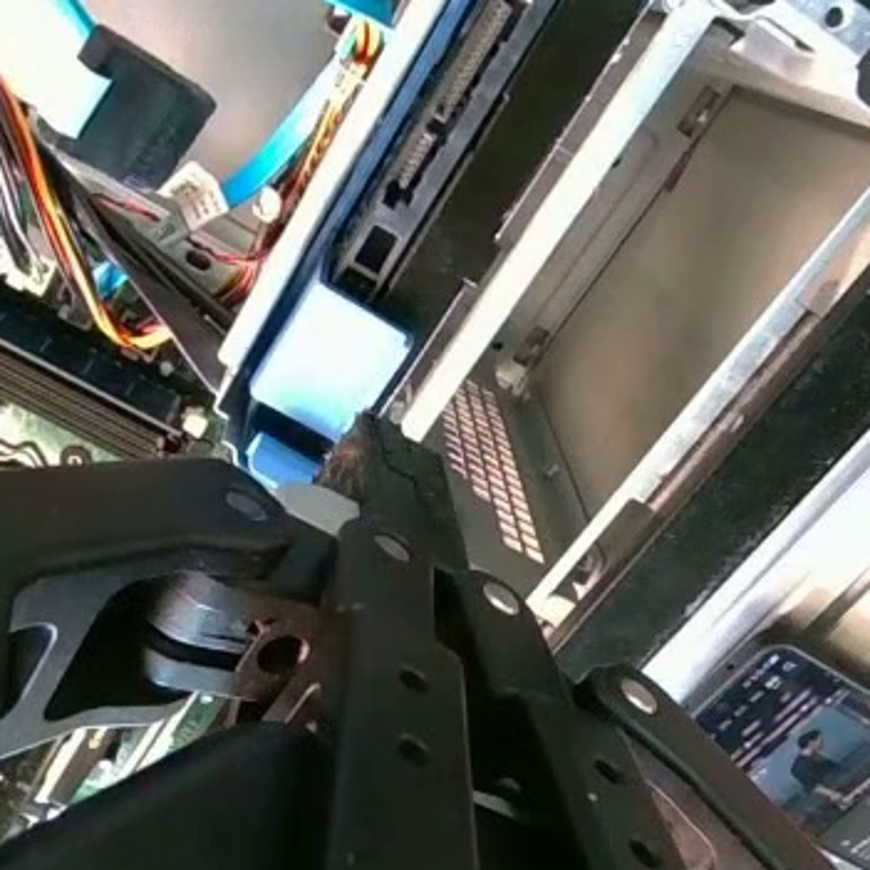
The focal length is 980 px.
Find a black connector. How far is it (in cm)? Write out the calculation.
Location: (152, 115)
Opposite edges: (93, 165), (160, 61)
Size in the image = sqrt((160 - 93)**2 + (165 - 61)**2) = 124 px
Actual size ~ 1.4 cm
Distance from the camera = focal length * actual size / size in the image = 980 * 1.4 / 124 = 11.1 cm
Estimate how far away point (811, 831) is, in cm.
43.9
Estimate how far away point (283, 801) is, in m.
0.08
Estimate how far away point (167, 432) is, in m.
0.34
